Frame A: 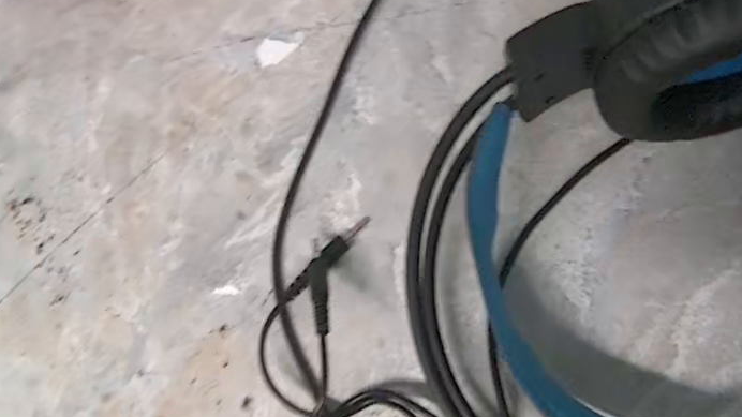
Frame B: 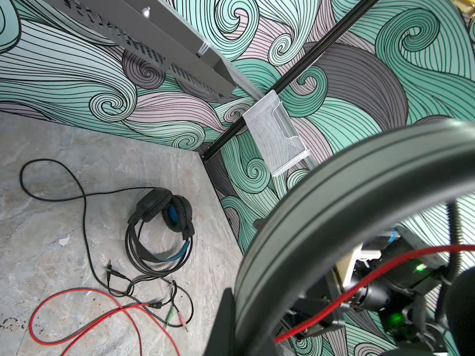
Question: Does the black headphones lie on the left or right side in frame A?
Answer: right

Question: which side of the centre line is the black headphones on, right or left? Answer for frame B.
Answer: left

